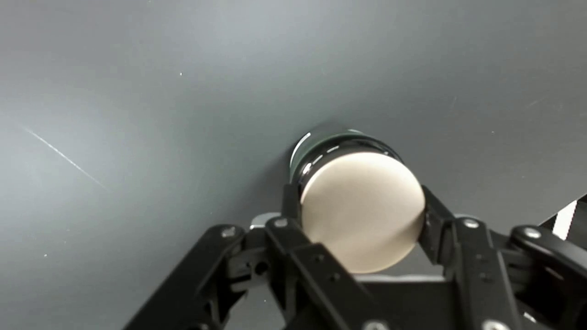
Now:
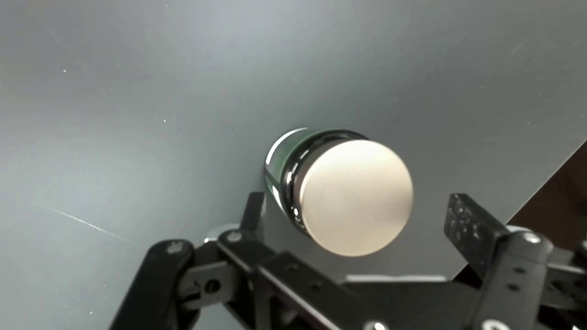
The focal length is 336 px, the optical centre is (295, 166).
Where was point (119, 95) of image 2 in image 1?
[140, 34]
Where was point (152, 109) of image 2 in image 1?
[171, 58]
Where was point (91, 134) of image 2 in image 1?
[98, 66]
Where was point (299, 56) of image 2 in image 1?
[333, 50]
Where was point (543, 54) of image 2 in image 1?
[552, 118]
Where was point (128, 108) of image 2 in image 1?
[146, 50]
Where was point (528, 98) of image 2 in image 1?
[528, 155]
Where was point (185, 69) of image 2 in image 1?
[217, 28]
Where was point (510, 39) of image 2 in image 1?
[528, 95]
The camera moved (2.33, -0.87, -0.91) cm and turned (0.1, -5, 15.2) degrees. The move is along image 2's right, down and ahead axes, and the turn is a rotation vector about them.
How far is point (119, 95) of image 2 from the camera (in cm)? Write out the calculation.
Match in image 1: (140, 34)
Lens distortion: small
Corrected for the turn = (140, 34) rotated by (-0.1, 5, -15.2) degrees = (147, 79)
Shift in x = 147 - 119 = 28 px
Pixels from centre = 147 - 295 = -148 px
Depth = (focal length · move right - pixels from centre · move ahead) / shift = (336 · 2.33 - (-148) · (-0.91)) / 28 = (782.88 - 134.68) / 28 = 648.2 / 28 = 23.2 cm
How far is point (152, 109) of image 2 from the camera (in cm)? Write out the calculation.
Match in image 1: (171, 58)
Lens distortion: small
Corrected for the turn = (171, 58) rotated by (-0.1, 5, -15.2) degrees = (180, 93)
Shift in x = 180 - 152 = 28 px
Pixels from centre = 180 - 295 = -115 px
Depth = (focal length · move right - pixels from centre · move ahead) / shift = (336 · 2.33 - (-115) · (-0.91)) / 28 = (782.88 - 104.65) / 28 = 678.23 / 28 = 24.2 cm
